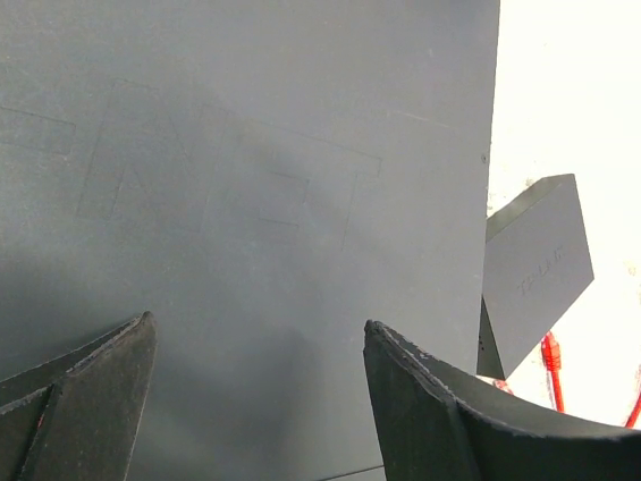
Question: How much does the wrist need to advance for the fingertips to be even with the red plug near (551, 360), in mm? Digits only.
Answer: 111

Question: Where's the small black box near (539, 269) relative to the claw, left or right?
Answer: right

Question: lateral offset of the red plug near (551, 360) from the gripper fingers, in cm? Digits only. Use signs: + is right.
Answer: 24.7

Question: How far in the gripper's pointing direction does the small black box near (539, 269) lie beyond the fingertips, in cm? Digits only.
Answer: 13.7

